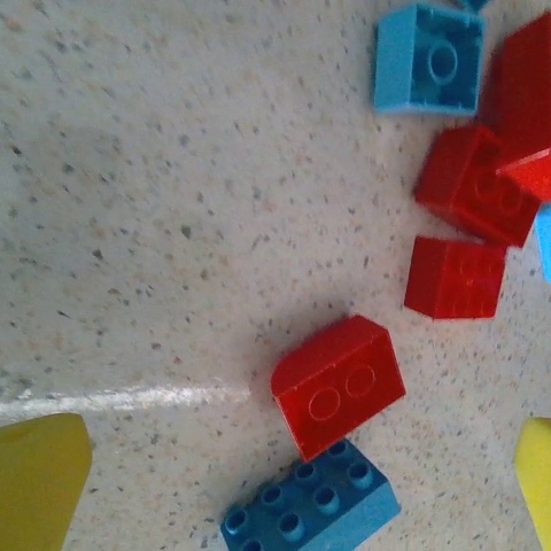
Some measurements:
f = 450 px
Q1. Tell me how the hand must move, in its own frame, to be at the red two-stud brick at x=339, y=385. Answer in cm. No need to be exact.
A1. Right 1 centimeter; down 4 centimeters; forward 6 centimeters.

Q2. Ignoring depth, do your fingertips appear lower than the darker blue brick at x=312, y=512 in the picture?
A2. No.

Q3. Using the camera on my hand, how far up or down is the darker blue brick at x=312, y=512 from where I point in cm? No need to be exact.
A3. Down 8 centimeters.

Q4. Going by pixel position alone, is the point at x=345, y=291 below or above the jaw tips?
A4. The point at x=345, y=291 appears above the jaw tips in the image.

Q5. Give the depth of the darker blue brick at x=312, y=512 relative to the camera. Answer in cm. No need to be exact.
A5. 17 centimeters.

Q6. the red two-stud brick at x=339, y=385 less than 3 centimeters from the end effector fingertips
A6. No.

